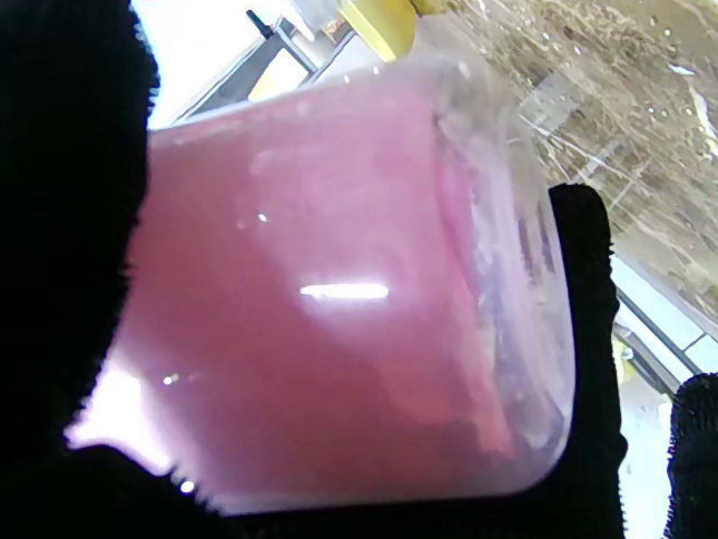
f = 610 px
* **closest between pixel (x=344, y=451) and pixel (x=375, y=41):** pixel (x=344, y=451)
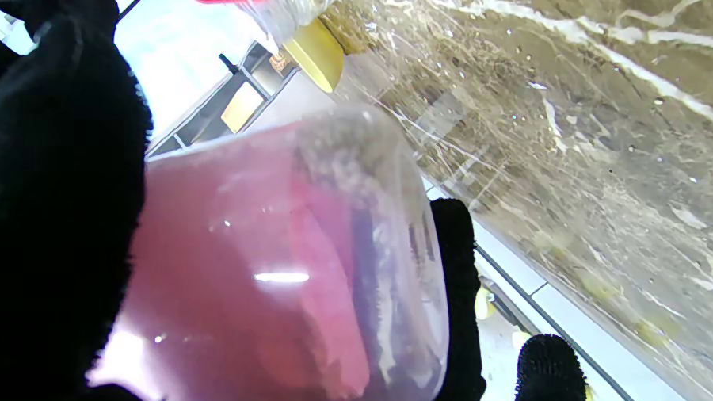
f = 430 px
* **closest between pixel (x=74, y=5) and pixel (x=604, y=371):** pixel (x=74, y=5)
